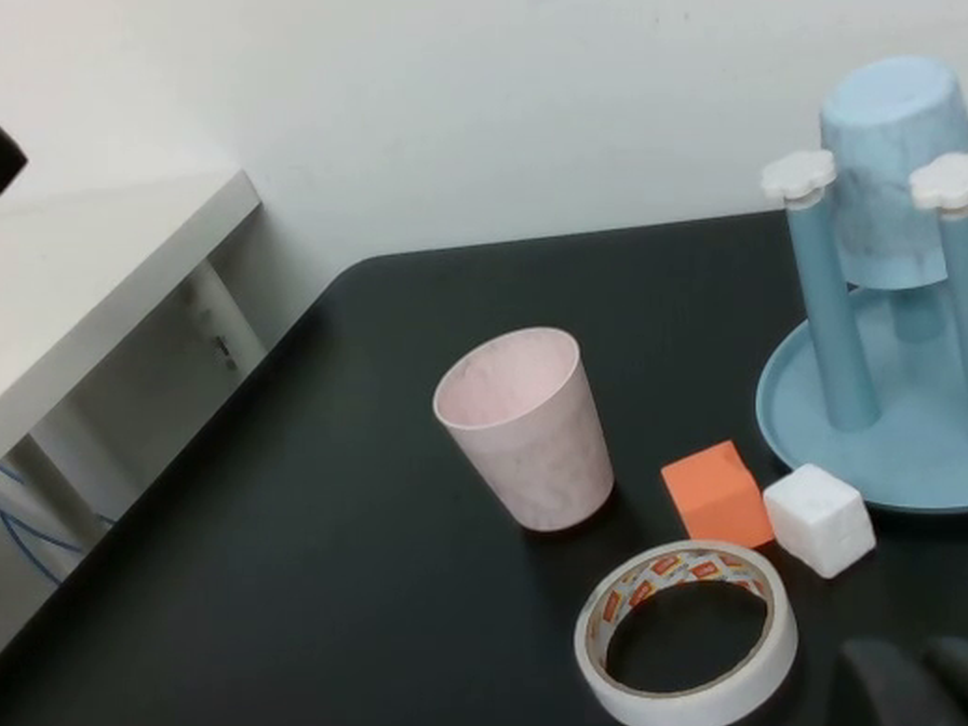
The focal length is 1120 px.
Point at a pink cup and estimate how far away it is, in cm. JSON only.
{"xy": [525, 391], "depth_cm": 54.7}
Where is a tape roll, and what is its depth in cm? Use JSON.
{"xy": [674, 713], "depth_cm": 42.1}
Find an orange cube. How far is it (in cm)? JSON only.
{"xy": [712, 484], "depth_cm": 48.0}
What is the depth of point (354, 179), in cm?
93.1
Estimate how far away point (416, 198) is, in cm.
91.4
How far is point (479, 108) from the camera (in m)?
0.823
